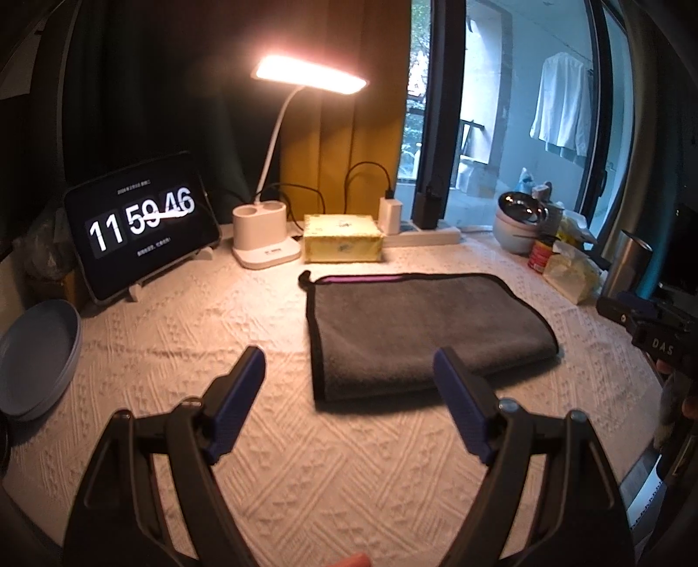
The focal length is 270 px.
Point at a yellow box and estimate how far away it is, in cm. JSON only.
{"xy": [330, 237], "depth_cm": 38.8}
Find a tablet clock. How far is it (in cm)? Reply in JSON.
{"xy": [136, 219], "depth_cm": 30.2}
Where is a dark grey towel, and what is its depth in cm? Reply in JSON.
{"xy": [376, 331], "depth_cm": 28.0}
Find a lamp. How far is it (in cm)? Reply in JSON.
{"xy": [262, 243], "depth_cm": 41.5}
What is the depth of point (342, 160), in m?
0.457
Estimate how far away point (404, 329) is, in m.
0.286
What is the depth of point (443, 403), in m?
0.216
